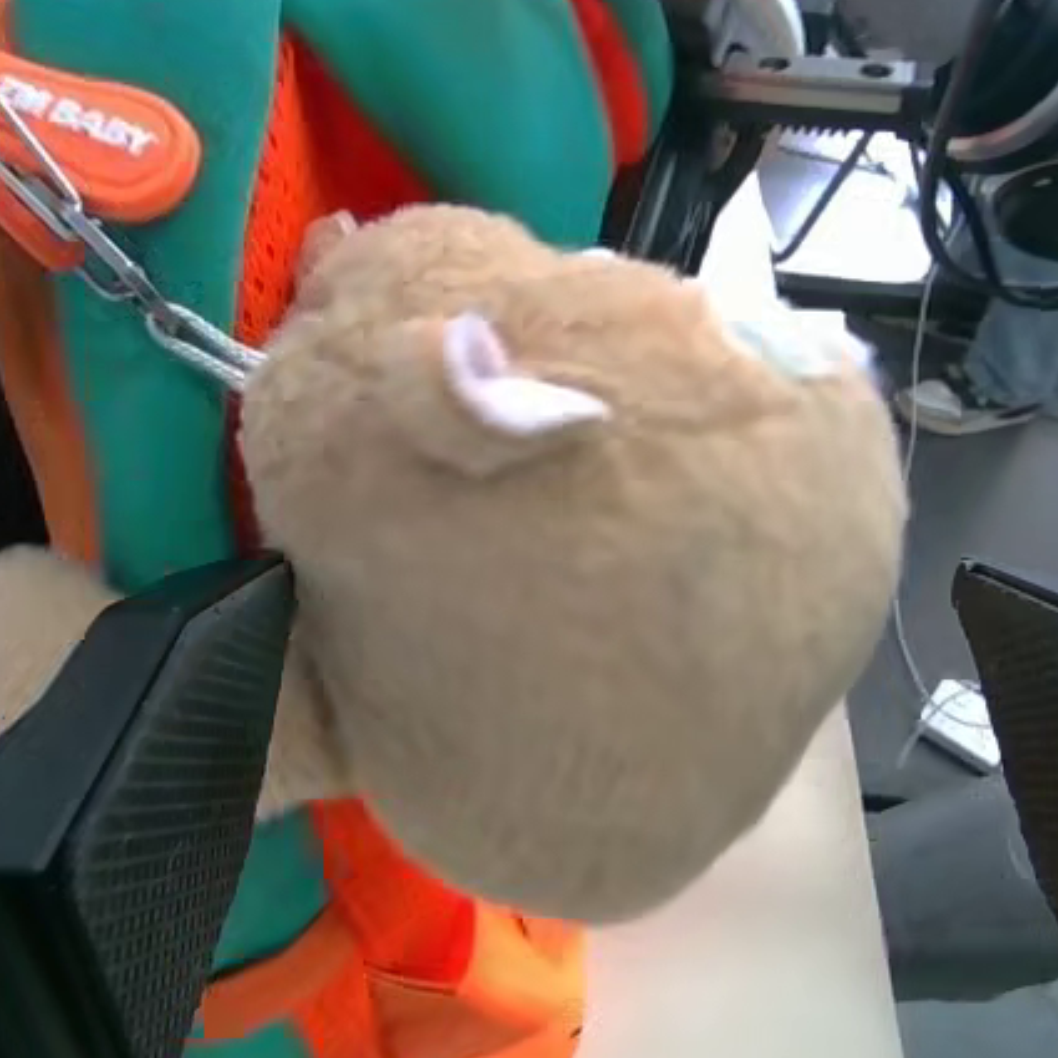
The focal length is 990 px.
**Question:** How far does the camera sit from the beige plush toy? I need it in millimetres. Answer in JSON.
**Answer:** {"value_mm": 90}

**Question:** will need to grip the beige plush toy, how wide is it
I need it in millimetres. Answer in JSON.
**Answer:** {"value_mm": 64}

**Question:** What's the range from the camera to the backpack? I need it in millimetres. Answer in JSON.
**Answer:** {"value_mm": 120}

